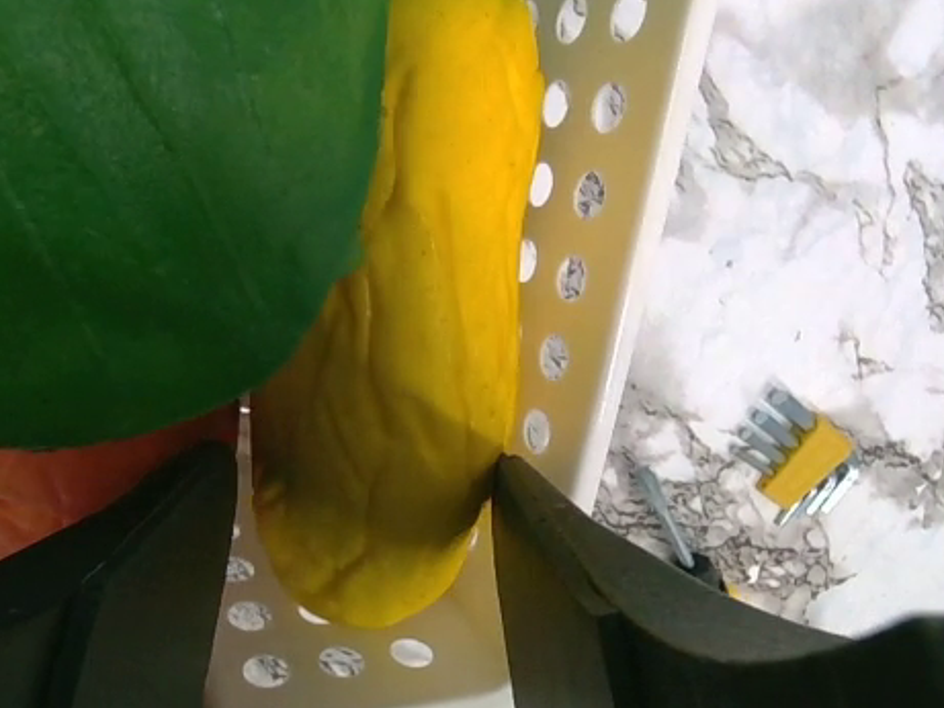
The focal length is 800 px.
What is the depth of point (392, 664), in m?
0.153
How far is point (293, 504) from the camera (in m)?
0.137
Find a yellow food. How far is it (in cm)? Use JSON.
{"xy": [381, 430], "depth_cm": 12.6}
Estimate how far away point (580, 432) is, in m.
0.130
